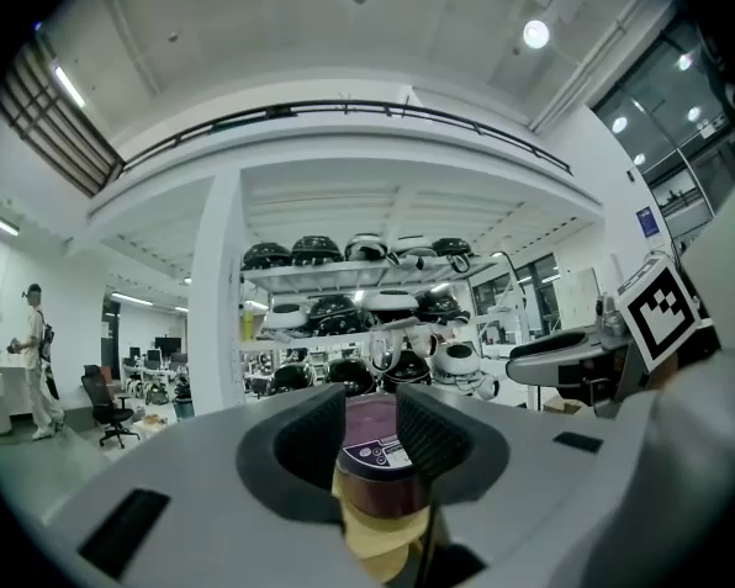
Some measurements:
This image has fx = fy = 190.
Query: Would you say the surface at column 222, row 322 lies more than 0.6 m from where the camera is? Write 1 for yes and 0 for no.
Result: 1
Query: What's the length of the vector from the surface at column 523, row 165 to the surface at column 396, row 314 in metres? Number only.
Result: 2.220
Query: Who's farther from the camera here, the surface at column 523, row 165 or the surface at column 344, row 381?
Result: surface at column 523, row 165
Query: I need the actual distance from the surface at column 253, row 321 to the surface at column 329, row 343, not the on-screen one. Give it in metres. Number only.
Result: 0.488
